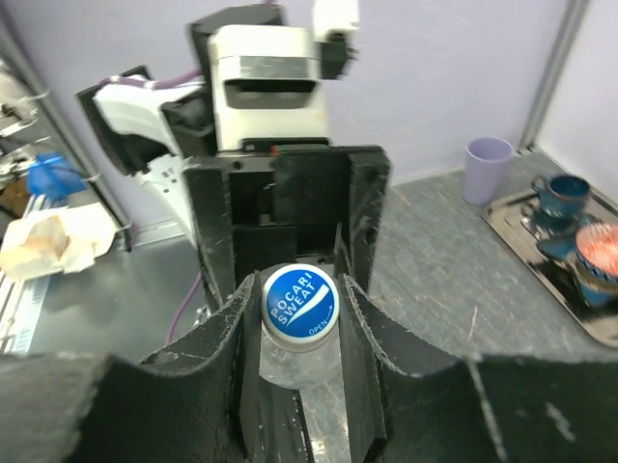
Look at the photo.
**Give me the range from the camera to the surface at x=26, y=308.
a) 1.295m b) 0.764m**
b

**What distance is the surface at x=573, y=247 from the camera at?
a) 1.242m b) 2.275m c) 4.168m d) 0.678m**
d

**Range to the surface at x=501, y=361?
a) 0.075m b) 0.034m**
b

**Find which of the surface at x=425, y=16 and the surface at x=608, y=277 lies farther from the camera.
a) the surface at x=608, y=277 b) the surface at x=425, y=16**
b

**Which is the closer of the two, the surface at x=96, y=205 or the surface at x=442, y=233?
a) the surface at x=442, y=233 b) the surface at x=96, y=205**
a

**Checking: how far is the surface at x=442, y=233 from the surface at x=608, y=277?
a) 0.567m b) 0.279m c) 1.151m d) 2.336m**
b

